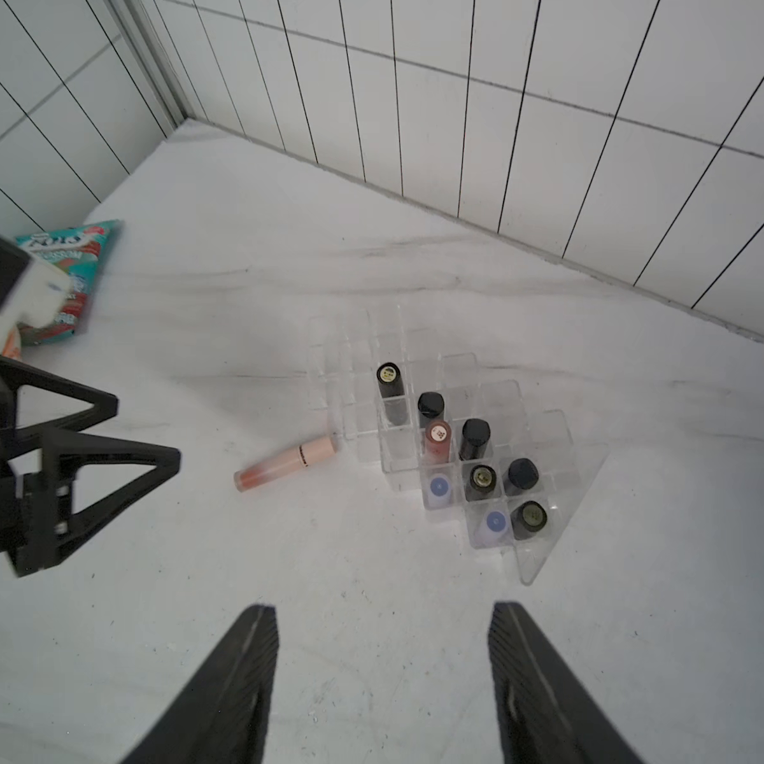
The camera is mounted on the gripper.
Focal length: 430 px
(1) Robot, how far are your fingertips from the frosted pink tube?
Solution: The fingertips are 29.6cm from the frosted pink tube.
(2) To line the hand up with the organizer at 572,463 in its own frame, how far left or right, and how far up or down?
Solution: It's 16.0cm to the right and 13.3cm down in the gripper's frame.
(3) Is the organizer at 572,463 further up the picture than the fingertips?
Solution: Yes.
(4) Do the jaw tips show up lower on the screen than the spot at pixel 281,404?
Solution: Yes.
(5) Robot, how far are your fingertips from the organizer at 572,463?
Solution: The fingertips are 31.6cm from the organizer at 572,463.
